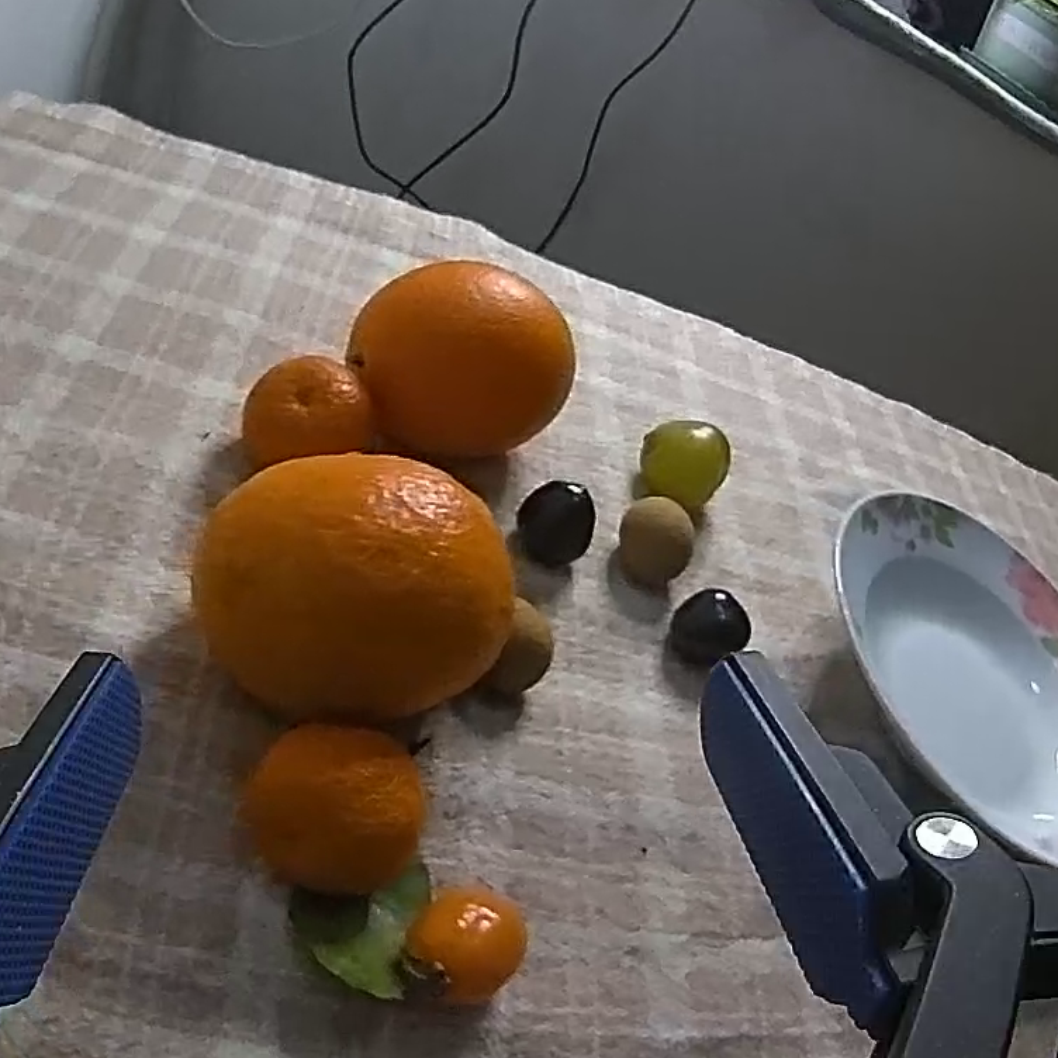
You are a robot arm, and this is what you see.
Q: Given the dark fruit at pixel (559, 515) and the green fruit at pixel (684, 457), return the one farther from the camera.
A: The green fruit
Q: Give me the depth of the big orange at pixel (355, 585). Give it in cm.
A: 17 cm
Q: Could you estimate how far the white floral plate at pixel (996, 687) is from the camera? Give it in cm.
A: 29 cm
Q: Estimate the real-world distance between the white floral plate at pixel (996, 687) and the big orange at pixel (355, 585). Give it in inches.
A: 11 in
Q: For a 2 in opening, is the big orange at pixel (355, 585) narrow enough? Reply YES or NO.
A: NO
